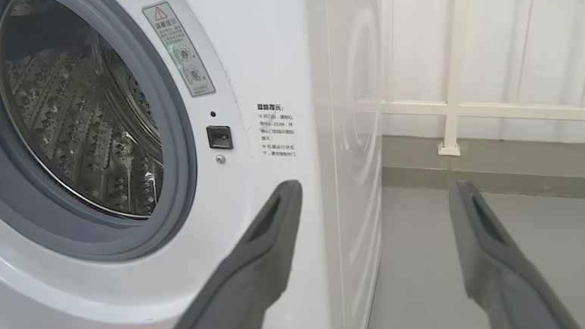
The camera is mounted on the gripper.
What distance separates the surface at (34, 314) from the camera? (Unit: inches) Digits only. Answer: 22.5
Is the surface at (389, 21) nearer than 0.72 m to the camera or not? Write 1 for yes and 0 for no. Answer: 0
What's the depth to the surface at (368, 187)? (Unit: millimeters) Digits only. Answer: 605
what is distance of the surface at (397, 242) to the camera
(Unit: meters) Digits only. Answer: 0.958
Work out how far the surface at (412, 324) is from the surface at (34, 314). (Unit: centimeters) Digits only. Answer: 61.1
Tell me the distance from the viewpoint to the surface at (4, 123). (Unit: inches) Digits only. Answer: 22.2
